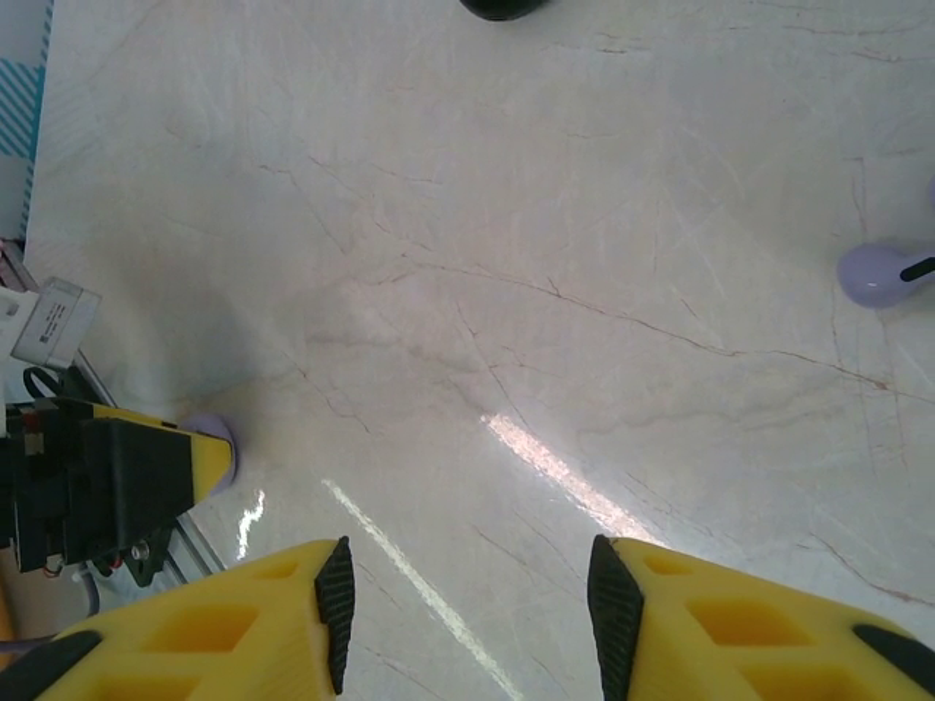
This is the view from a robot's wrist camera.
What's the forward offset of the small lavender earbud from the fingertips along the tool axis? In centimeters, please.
6.1
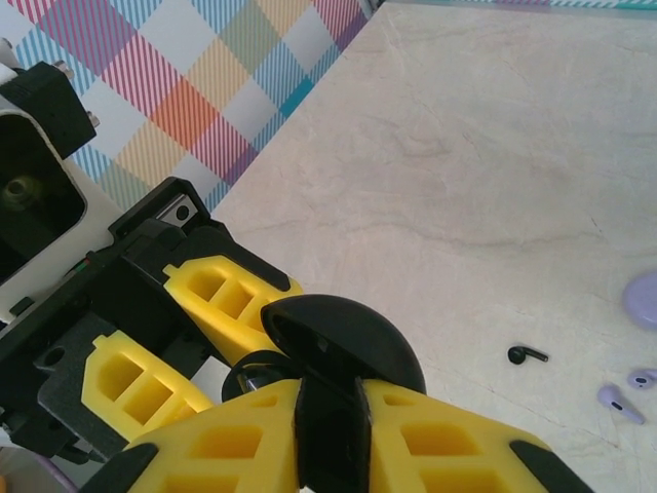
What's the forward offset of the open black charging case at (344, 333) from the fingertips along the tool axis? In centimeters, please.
0.6
